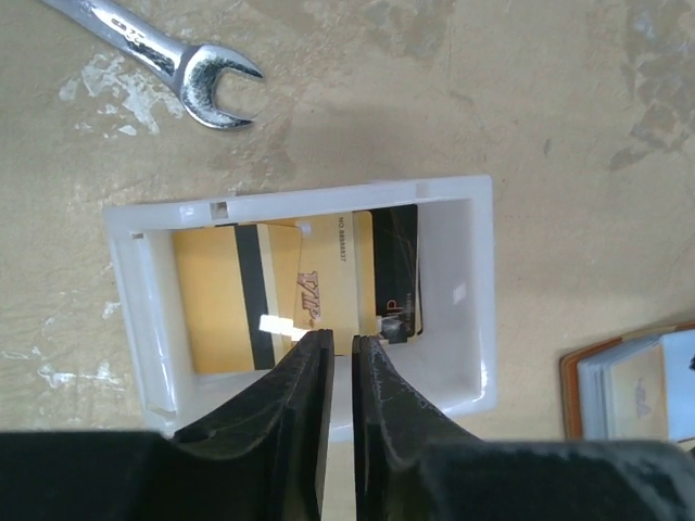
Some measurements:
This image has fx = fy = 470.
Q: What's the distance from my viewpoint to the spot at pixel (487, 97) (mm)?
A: Close to 293 millimetres.
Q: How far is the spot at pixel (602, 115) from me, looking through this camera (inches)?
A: It's roughly 12.3 inches from the lens.
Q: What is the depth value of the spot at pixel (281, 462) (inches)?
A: The camera is 2.7 inches from the spot at pixel (281, 462).
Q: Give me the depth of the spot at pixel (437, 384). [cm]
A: Roughly 25.3 centimetres.
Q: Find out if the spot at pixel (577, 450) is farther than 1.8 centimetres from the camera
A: Yes.
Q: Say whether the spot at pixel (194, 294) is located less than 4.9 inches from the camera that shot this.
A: No.
